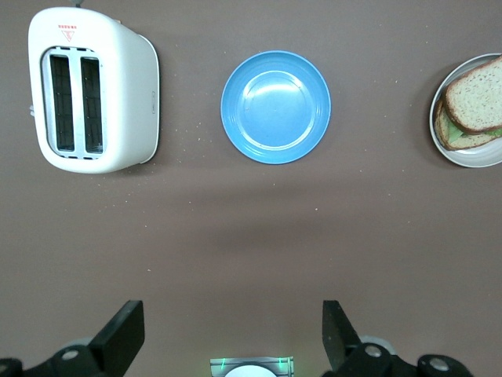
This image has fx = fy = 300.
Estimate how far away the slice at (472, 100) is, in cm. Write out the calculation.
Actual size ≈ 10.6 cm
Edges: (472, 70), (472, 133)
Apparent size = 133 - 70 = 63 px
Depth = focal length × actual size / apparent size = 300 × 10.6 / 63 = 50.5 cm
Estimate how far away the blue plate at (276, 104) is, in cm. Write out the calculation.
Actual size ≈ 19.7 cm
Edges: (275, 51), (275, 163)
Apparent size = 163 - 51 = 112 px
Depth = focal length × actual size / apparent size = 300 × 19.7 / 112 = 52.8 cm
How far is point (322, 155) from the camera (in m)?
0.590
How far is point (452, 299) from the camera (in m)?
0.659
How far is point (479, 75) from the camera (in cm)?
50.0
